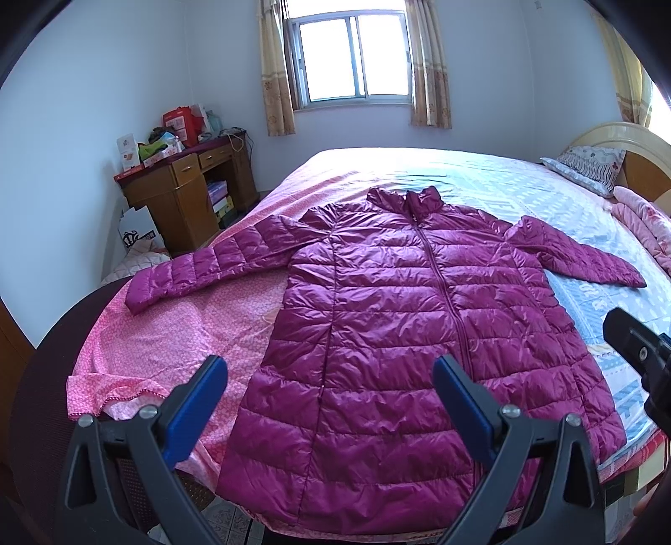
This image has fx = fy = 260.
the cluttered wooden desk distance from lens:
1.311 meters
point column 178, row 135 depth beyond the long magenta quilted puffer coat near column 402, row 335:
1.235 meters
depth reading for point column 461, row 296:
0.286 meters
